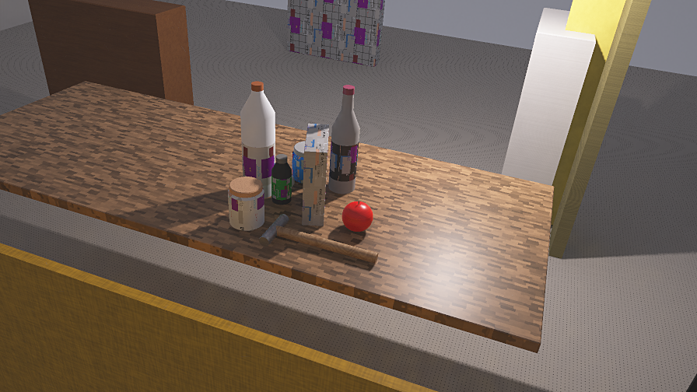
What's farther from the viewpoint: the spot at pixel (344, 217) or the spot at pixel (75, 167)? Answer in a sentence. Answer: The spot at pixel (75, 167) is more distant.
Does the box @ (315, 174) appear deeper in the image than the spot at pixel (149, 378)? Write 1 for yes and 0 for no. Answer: 1
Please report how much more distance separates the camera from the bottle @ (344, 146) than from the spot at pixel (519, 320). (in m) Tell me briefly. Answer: 0.31m farther.
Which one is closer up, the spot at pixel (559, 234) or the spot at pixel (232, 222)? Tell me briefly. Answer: Closer: the spot at pixel (232, 222)
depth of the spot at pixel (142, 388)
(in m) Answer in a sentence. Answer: It's 0.97m away.
